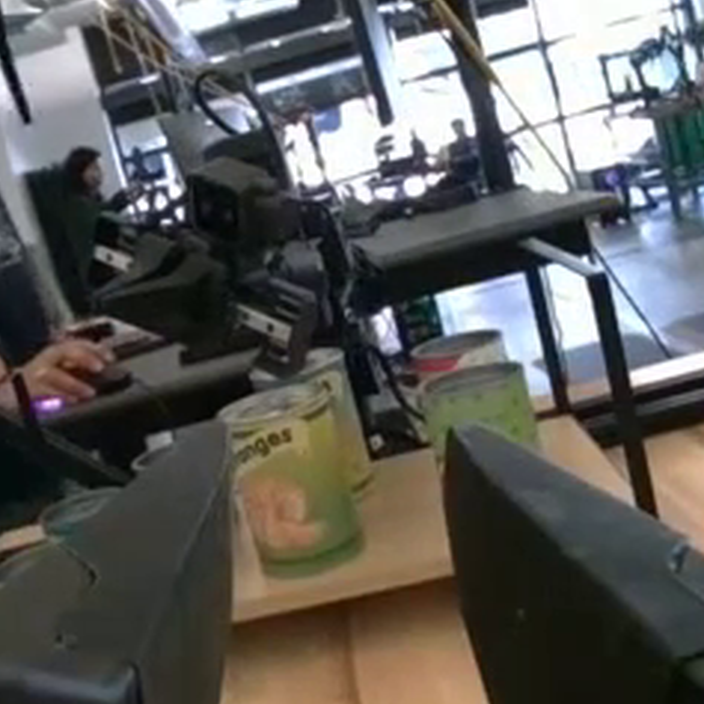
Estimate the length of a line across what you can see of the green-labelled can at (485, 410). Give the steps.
Actual size ≈ 6.1 cm
Edges: (426, 422), (531, 402)
Size in pixels = √((531 - 426)² + (422 - 402)²) = 107 px
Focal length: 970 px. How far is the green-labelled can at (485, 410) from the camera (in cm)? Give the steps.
Depth = focal length × actual size / size in pixels = 970 × 6.1 / 107 = 55.3 cm
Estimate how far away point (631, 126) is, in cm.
541.0
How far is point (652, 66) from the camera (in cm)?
536.6
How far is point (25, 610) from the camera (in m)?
0.06
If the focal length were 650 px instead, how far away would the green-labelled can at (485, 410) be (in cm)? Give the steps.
Depth = focal length × actual size / size in pixels = 650 × 6.1 / 107 = 37.1 cm
